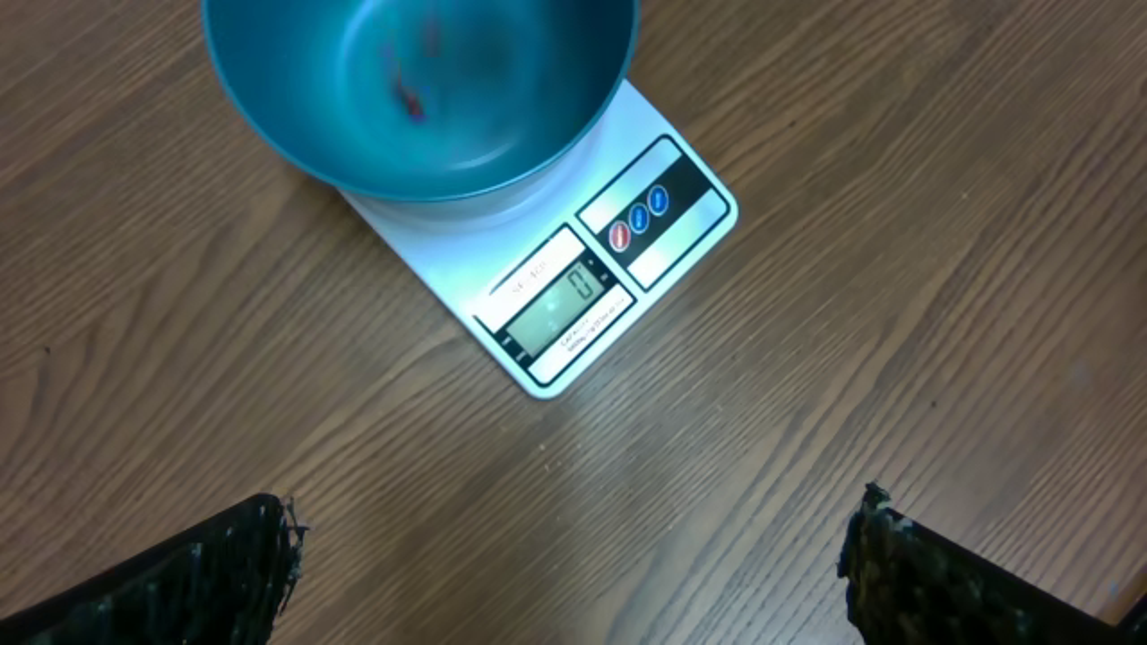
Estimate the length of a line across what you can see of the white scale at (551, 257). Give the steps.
Physical size: about 15.0 cm
Edges: (444, 301), (651, 108)
Apparent size = sqrt((651 - 444)^2 + (301 - 108)^2) = 283 px
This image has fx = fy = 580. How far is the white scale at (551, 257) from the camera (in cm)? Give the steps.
Distance from the camera = focal length * physical size / apparent size = 580 * 15.0 / 283 = 30.7 cm
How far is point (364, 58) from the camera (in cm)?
28.3
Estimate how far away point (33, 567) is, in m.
0.285
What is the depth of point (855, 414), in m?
0.322
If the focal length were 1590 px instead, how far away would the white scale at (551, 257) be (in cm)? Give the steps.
Distance from the camera = focal length * physical size / apparent size = 1590 * 15.0 / 283 = 84.3 cm
